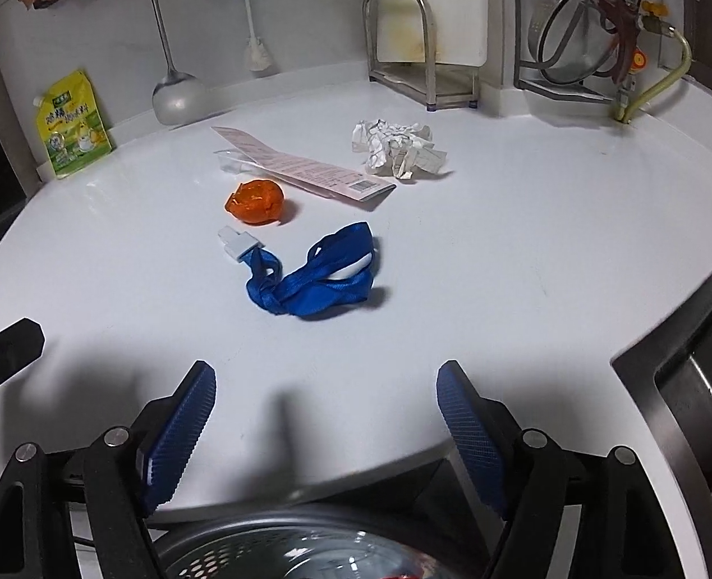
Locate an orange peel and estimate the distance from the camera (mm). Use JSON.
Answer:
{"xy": [256, 203], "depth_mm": 233}

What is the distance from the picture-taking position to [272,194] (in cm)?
23.2

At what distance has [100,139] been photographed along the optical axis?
0.437m

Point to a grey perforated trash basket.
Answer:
(224,570)

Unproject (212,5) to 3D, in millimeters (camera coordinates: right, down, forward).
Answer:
(-219, -458, 378)

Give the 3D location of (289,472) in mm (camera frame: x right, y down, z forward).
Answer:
(-26, 76, 128)

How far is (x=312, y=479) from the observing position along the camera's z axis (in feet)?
0.412

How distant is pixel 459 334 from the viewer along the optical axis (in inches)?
6.73

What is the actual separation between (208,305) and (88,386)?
95mm

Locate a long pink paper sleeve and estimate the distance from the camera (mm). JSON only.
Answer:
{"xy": [302, 169], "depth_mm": 277}

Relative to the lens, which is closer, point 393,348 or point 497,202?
point 393,348

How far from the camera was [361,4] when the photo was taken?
451mm

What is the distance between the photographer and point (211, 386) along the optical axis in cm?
10.6

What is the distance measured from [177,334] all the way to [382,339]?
0.117 meters

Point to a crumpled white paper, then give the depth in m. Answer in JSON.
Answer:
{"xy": [395, 149], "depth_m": 0.250}

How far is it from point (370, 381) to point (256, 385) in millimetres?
54

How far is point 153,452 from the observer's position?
2.51 inches

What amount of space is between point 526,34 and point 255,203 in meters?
0.404

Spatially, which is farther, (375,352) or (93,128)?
(93,128)

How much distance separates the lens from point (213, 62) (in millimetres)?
451

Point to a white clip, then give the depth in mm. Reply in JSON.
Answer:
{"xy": [241, 244], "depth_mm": 226}

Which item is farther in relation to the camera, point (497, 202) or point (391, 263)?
point (497, 202)

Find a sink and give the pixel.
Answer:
(706, 385)
